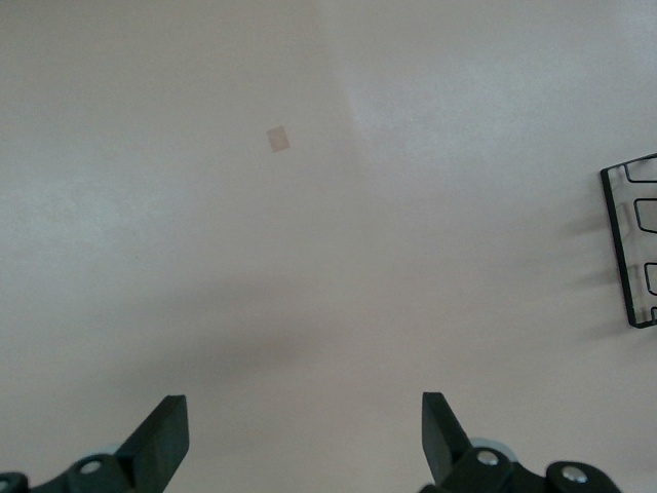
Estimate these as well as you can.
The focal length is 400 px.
Question: How far from the camera would you say the spot at x=81, y=297 is in meters?
Answer: roughly 0.559 m

Question: From the camera, how far is the spot at x=352, y=291 in meters?
Answer: roughly 0.555 m

Question: Depth of the holder @ x=634, y=245 from the viewer in meters?
Answer: roughly 0.543 m

